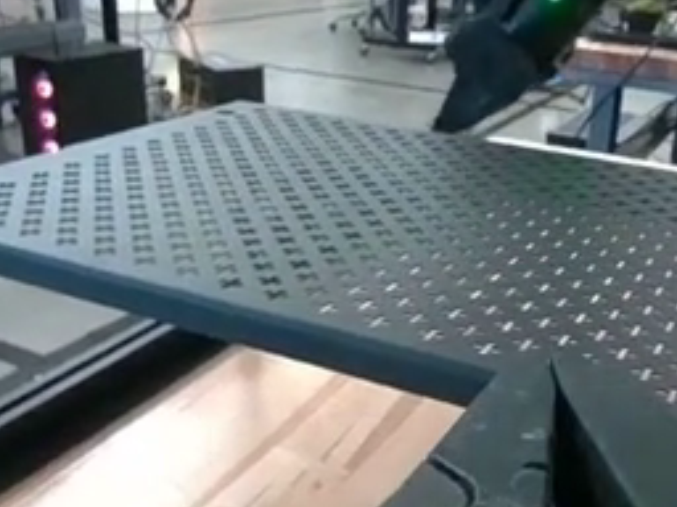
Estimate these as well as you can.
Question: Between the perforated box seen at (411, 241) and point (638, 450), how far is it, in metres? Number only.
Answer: 0.222

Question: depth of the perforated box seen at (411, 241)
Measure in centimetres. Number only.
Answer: 29.4

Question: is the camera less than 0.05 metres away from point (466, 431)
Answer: no

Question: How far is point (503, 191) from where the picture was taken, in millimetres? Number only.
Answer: 347

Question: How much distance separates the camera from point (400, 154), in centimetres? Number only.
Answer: 39.3

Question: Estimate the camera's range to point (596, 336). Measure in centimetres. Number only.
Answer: 22.6

